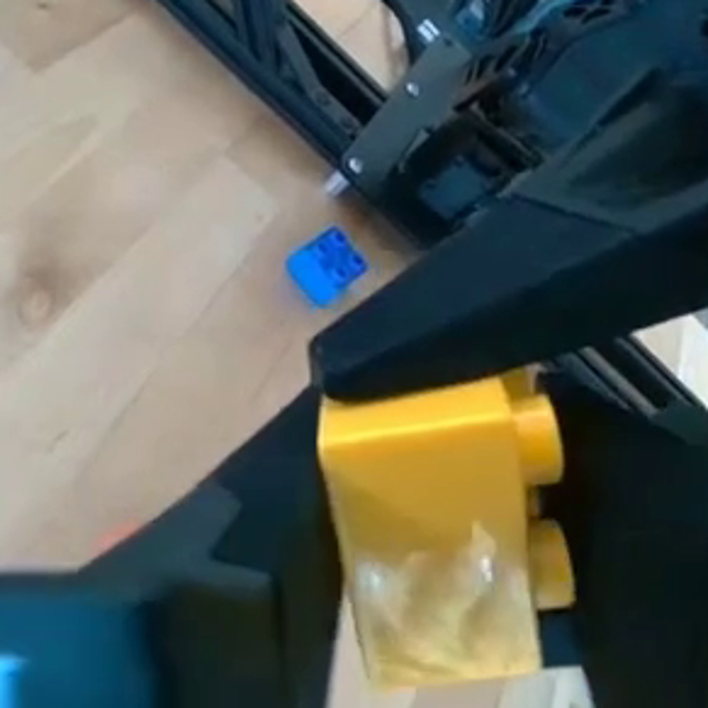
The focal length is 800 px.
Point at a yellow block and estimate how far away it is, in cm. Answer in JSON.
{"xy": [439, 456], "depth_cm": 8.2}
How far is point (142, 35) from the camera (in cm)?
45.7
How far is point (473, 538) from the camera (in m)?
0.086
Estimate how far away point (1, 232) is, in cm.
35.0
